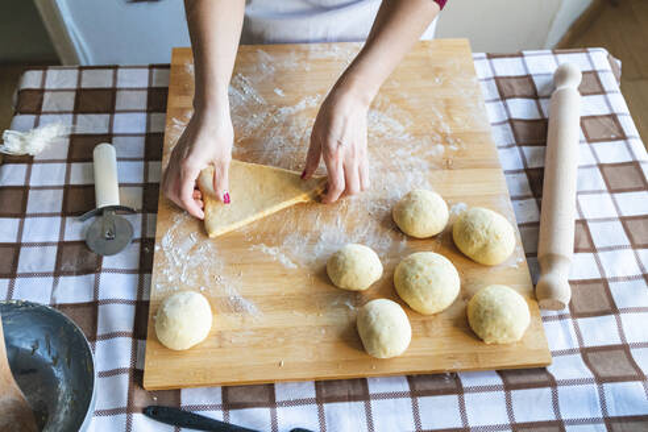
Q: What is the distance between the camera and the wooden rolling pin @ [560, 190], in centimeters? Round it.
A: Roughly 121 cm.
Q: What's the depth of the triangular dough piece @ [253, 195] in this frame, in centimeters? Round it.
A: The triangular dough piece @ [253, 195] sits about 122 cm away.
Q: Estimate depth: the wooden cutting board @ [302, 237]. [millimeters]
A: 1204 mm or so.
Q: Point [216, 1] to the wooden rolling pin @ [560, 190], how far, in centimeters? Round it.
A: They're about 57 cm apart.
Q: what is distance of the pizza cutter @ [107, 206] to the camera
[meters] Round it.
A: That's 1.21 m.
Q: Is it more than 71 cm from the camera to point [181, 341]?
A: yes
